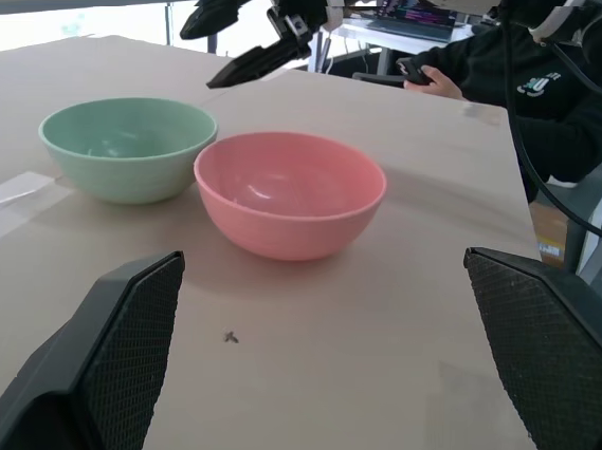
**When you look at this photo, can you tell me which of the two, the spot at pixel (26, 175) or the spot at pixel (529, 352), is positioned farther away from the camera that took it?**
spot at pixel (26, 175)

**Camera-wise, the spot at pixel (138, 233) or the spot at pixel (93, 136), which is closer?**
spot at pixel (138, 233)

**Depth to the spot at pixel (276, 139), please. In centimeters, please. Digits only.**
36.1

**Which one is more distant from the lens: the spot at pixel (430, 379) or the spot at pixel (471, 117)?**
spot at pixel (471, 117)

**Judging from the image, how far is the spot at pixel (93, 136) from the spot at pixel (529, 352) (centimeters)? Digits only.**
39.2

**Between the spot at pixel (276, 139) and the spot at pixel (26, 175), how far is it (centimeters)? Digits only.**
23.5

